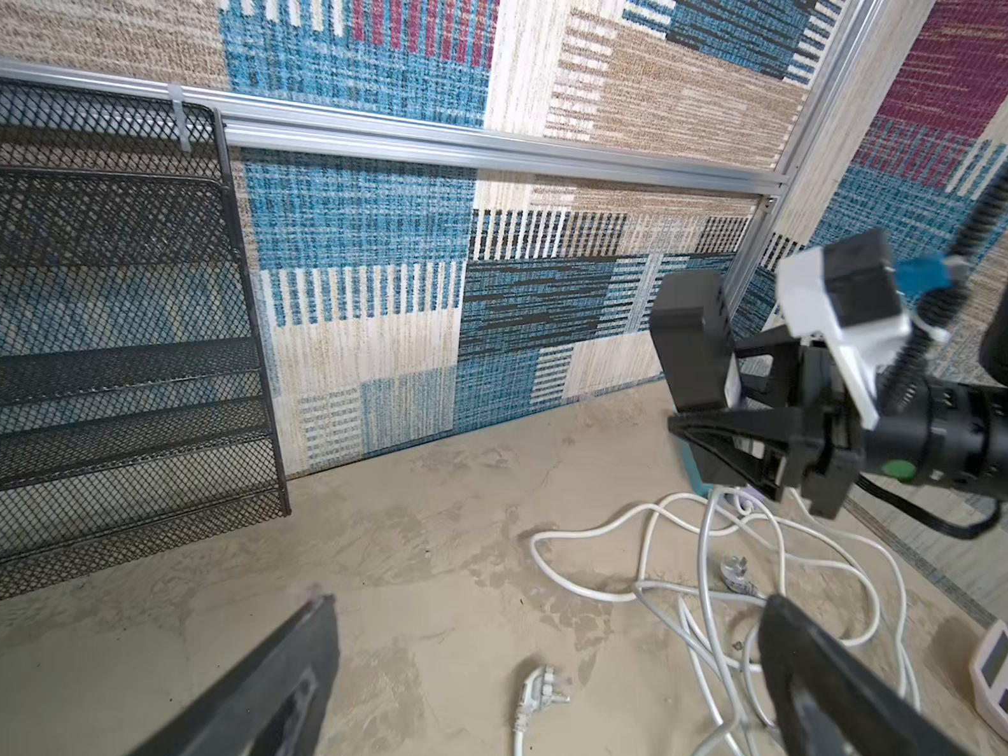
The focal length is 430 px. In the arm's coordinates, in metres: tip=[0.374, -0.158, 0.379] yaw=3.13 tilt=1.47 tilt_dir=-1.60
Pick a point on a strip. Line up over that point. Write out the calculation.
Strip: pixel (693, 344)
Spot straight below the gripper: below the picture
Gap right in the picture: about 0.085 m
Gap up in the picture: about 0.161 m
Picture right, in the arm's axes = (cos(yaw), sin(yaw)) = (cos(3.13), sin(3.13)) = (-1.000, 0.012)
Picture up, in the arm's axes = (-sin(yaw), cos(yaw)) = (-0.012, -1.000)
Move = gap right * picture right + gap up * picture up = 0.085 * (-1.000, 0.012) + 0.161 * (-0.012, -1.000) = (-0.087, -0.160) m
Target = tip + move = (0.374, -0.158) + (-0.087, -0.160) = (0.287, -0.318) m
Distance to move = sqrt((-0.087)^2 + (-0.160)^2) = 0.182 m
Lined up to begin with (within 0.02 m)? 0.182 >= 0.02, so no
